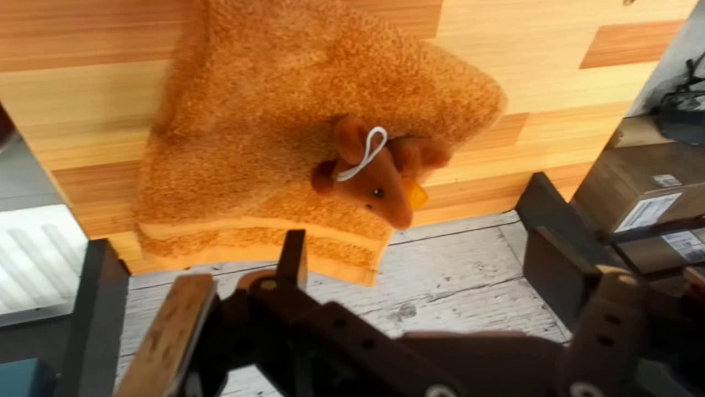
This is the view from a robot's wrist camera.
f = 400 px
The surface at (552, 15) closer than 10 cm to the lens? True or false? false
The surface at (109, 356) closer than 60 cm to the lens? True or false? true
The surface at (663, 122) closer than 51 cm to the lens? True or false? false
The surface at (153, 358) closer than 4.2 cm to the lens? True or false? false
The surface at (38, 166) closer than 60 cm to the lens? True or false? true
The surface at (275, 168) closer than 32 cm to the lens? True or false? true
